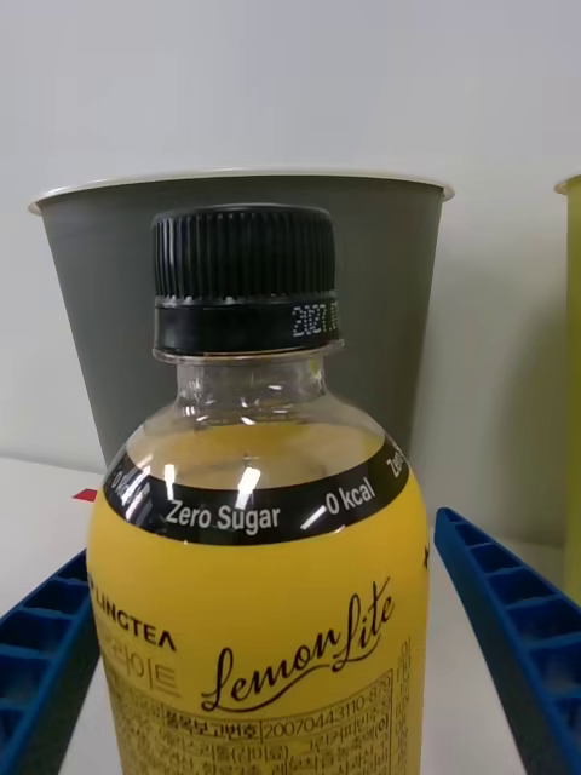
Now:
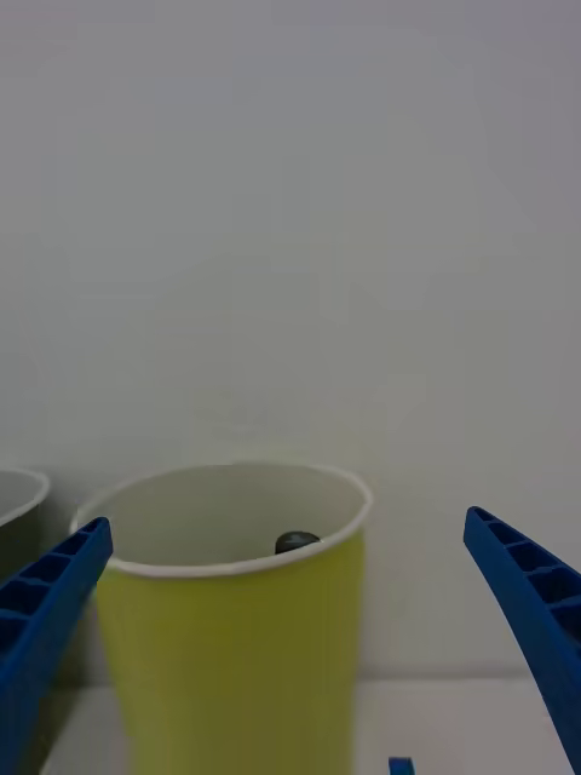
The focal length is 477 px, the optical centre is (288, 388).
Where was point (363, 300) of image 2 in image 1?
out of view
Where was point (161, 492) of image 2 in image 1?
out of view
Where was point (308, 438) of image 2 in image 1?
out of view
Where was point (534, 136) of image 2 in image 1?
out of view
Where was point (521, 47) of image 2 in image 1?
out of view
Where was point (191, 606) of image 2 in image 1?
out of view
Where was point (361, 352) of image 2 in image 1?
out of view
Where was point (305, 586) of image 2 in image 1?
out of view
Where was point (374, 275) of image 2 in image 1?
out of view
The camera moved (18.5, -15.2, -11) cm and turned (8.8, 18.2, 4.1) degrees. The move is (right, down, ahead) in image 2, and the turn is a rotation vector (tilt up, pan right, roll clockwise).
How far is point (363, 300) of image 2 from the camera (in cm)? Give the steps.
In image 1: out of view, so can't triangulate
Depth ≈ 41.2 cm
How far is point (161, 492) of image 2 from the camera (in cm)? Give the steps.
In image 1: out of view, so can't triangulate
Depth ≈ 41.3 cm
